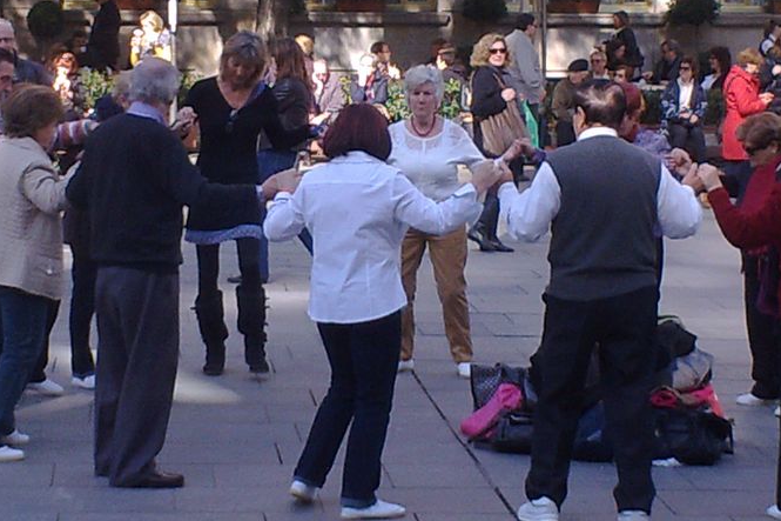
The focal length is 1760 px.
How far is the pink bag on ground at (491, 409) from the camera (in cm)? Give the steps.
Opposite edges: (465, 439), (519, 387)
True size ≈ 33.1 cm
Size in pixels = √((519 - 465)² + (439 - 387)²) = 75 px
Distance from the camera = focal length · true size / size in pixels = 1760 · 33.1 / 75 = 776.7 cm
